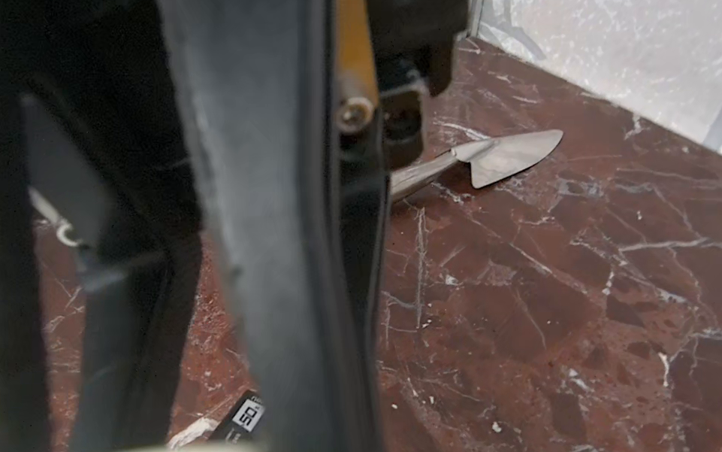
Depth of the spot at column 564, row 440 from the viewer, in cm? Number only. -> 33.4
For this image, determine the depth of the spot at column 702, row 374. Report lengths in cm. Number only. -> 37.7
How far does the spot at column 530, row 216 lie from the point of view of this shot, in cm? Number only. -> 49.8
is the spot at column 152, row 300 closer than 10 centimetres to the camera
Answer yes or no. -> yes
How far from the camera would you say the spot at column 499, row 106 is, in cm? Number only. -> 65.8
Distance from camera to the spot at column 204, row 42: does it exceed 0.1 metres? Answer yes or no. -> no
